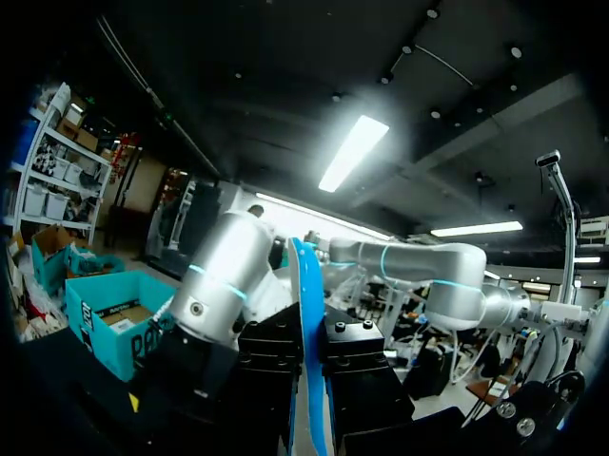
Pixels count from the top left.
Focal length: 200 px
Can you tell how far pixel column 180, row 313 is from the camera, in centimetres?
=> Roughly 19.5 centimetres
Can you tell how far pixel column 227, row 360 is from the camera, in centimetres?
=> Roughly 57.1 centimetres
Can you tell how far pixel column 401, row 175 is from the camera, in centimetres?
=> Roughly 277.0 centimetres
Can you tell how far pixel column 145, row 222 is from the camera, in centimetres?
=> Roughly 315.1 centimetres
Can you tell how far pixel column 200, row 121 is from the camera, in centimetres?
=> Roughly 266.5 centimetres
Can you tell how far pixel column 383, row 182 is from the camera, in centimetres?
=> Roughly 300.8 centimetres
